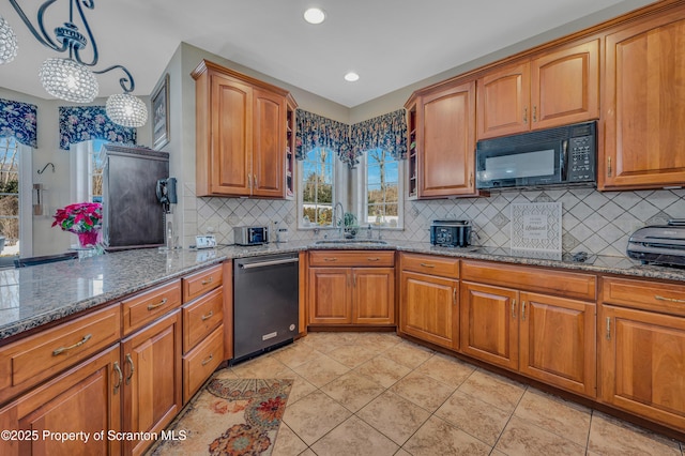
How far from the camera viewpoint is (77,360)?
1020mm

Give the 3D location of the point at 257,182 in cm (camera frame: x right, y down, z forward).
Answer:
(-81, -43, 270)

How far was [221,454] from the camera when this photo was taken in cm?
145

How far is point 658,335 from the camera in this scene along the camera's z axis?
5.11 feet

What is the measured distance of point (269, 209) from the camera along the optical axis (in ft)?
10.5

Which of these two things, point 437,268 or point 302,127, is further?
point 302,127

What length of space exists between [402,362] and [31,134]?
4.68m

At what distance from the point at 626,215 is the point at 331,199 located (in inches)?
115

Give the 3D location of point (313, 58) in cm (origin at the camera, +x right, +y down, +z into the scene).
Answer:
(-29, -168, 281)

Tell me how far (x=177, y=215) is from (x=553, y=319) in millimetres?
3126

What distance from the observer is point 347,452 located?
1.47 metres

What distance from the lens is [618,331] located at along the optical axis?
1676 millimetres

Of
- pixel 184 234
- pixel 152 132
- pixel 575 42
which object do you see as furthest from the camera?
pixel 152 132

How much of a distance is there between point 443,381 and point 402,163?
7.82ft

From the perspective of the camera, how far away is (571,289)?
1835 mm

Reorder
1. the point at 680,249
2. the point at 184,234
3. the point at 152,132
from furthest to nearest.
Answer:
1. the point at 152,132
2. the point at 184,234
3. the point at 680,249

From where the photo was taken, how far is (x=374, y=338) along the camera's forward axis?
2.83 metres

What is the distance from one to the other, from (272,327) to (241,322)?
0.31 m

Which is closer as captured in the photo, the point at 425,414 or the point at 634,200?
the point at 425,414

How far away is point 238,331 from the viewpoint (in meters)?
2.28

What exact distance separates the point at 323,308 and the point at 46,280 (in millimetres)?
2074

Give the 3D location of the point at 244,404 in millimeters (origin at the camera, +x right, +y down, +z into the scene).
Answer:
(-633, 1137, 1835)
